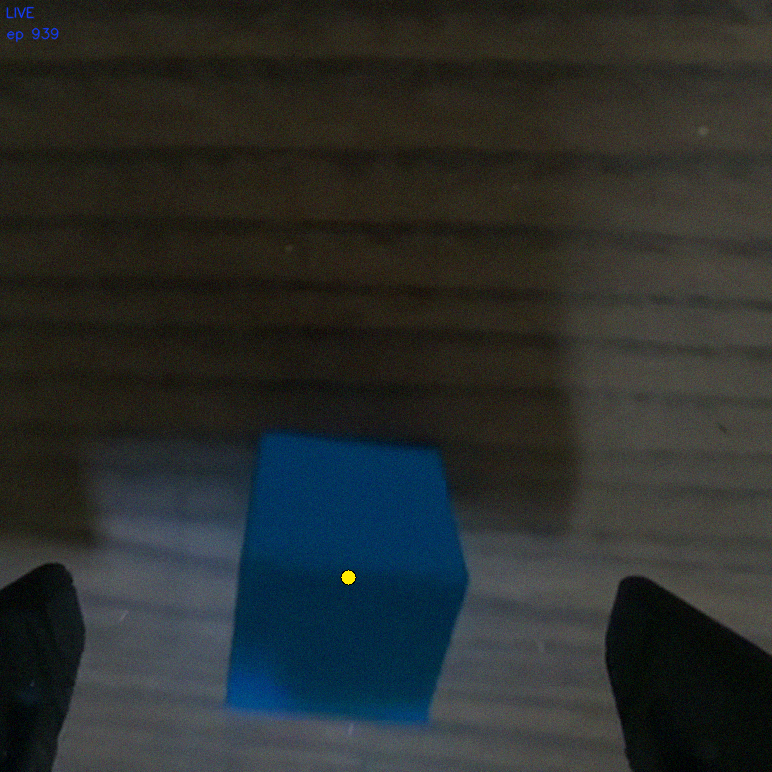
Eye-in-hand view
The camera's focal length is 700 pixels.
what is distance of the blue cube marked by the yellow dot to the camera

Looks like 8 centimetres.

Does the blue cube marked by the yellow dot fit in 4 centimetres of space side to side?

Yes

